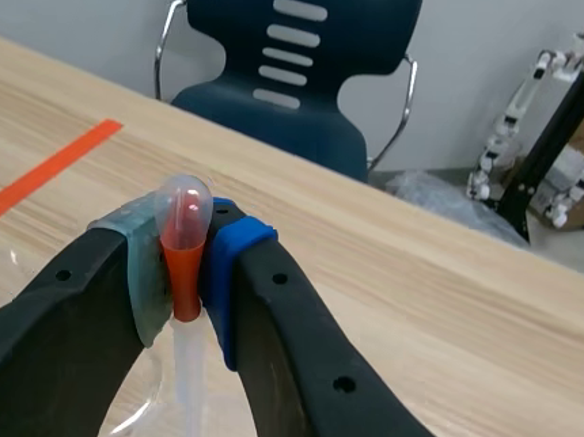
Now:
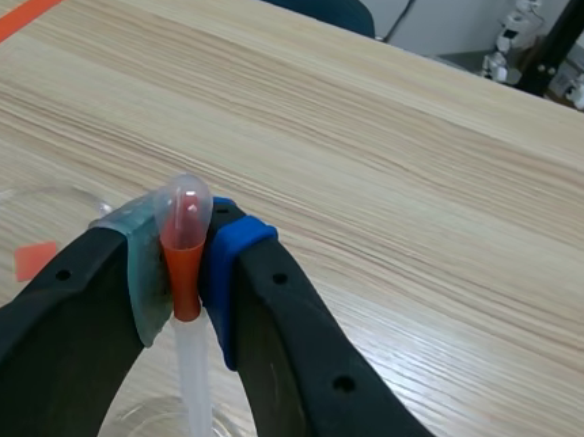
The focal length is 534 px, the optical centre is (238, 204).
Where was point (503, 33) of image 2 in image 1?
[485, 154]
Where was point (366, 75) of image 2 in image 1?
[355, 216]
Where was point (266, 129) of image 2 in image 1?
hidden
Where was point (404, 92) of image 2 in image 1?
[387, 233]
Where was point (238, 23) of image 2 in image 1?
[249, 166]
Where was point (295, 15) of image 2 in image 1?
[297, 160]
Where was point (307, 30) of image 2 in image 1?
[307, 174]
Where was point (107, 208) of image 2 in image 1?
hidden
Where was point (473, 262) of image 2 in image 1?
[441, 388]
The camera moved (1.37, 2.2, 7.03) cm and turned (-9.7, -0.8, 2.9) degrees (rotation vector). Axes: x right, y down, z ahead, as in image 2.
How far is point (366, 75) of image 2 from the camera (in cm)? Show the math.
In image 1: (355, 216)
Lens distortion: small
With the camera's turn undone = (355, 216) rotated by (9.7, 0.8, -2.9) degrees = (362, 119)
Disparity in y = 119 - 75 = 44 px
Pixels from centre = 119 - 204 = -85 px
Depth = (focal length * move down - pixels from centre * move ahead) / disparity = (534 * 2.2 - (-85) * 7.03) / 44 = (1174.8 - (-597.55)) / 44 = 1772.35 / 44 = 40.3 cm
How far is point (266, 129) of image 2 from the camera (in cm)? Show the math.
In image 1: hidden, so can't triangulate
Estimated depth ~ 34.5 cm
